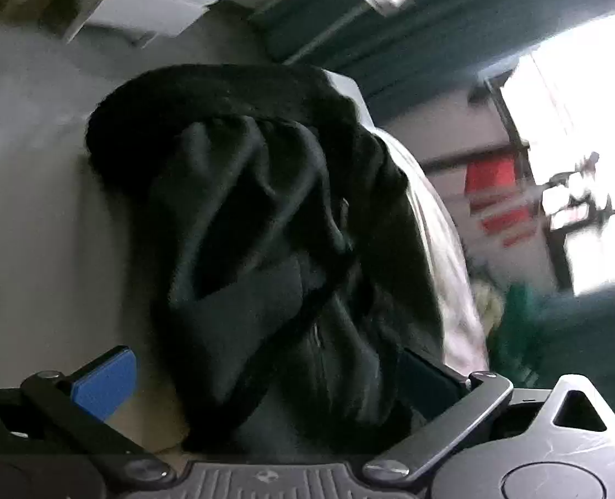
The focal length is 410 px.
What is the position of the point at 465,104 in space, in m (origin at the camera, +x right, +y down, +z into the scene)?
(0.779, -0.702, 1.819)

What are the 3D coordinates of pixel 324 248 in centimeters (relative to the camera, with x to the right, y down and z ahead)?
(1.1, -0.1, 27.3)

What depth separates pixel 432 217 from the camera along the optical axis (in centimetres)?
75.3

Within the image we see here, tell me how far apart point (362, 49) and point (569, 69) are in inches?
42.94

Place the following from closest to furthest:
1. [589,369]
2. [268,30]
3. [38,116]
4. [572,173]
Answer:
[38,116] < [572,173] < [589,369] < [268,30]

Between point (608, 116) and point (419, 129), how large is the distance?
104.4 centimetres

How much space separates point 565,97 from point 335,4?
1.252 m

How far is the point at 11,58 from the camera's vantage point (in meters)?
0.828

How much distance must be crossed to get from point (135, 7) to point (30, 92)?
0.411 metres

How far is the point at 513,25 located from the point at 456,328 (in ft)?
5.216

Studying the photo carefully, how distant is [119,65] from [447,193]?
1299 millimetres

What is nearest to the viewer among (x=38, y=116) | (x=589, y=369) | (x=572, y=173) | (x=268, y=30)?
(x=38, y=116)

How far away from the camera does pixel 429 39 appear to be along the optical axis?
173.5 cm

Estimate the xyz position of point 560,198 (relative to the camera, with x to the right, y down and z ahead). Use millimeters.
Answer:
(922, -184, 1282)

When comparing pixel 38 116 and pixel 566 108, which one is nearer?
pixel 38 116

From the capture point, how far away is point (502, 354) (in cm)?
159.5

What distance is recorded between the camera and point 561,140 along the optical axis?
1.753 meters

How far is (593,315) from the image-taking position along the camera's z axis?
1609 millimetres

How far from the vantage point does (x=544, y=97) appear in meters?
1.741

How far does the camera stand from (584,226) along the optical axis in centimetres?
178.2

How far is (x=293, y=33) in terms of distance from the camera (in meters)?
1.925

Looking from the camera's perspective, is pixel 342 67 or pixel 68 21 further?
pixel 342 67
